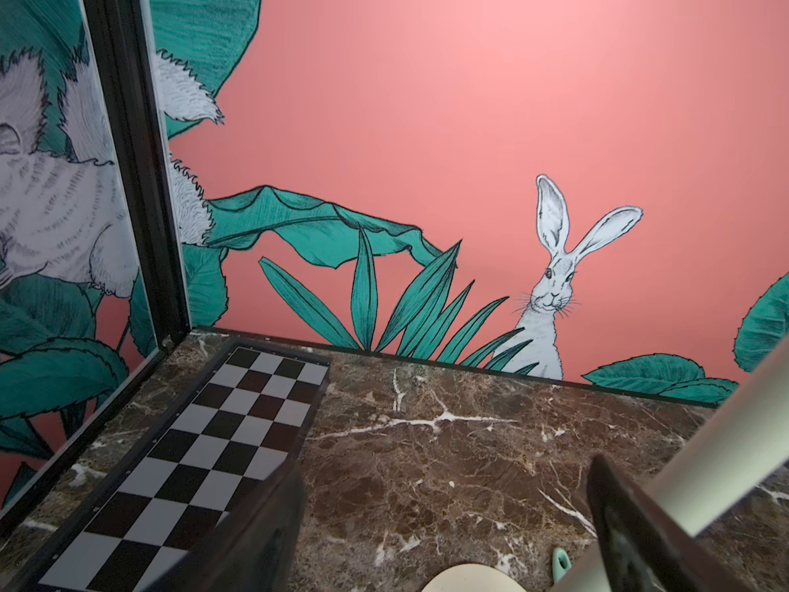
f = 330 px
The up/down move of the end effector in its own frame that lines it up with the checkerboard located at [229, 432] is 6.6in down.
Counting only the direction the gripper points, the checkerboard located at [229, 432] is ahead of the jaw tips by 6.3in.
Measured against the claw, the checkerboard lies left.
